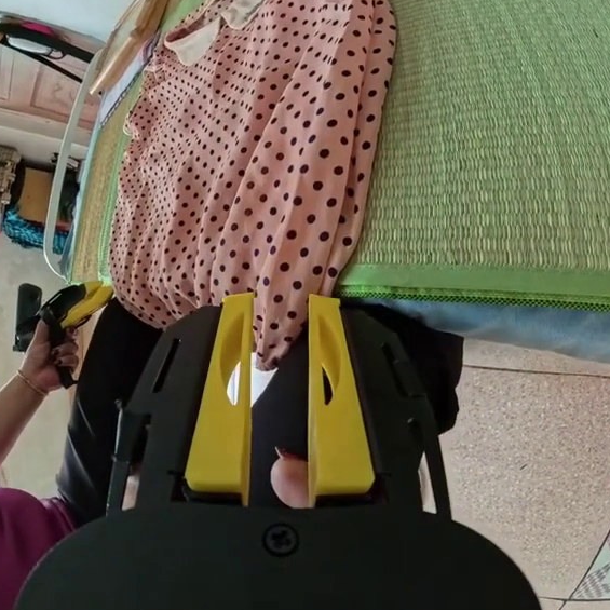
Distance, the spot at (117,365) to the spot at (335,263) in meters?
0.384 m
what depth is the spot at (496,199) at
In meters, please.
0.154 m
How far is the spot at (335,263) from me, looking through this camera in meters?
0.208 m
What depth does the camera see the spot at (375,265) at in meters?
0.198 m
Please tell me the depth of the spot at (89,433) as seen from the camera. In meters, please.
0.356 m
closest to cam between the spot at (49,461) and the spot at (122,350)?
the spot at (122,350)
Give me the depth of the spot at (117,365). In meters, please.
0.403 m
